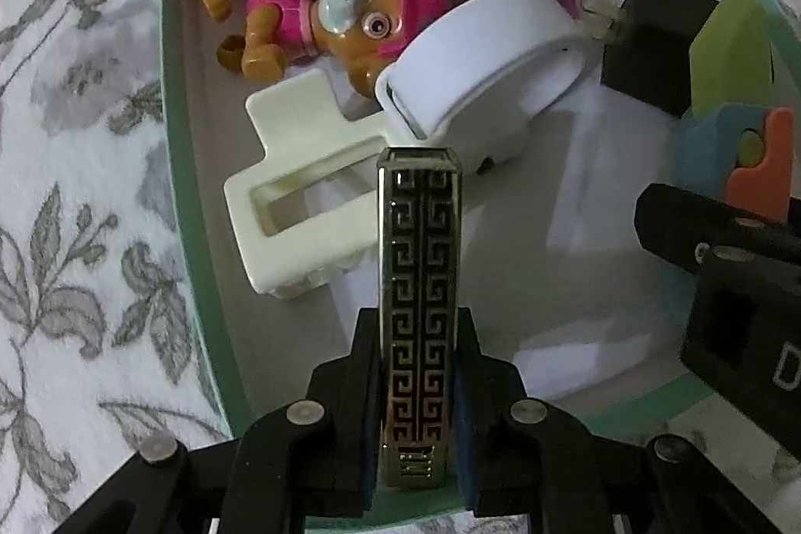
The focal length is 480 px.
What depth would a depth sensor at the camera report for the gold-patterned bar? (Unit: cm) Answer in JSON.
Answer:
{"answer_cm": 9.0}
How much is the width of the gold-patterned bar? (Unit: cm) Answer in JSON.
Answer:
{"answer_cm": 1.5}
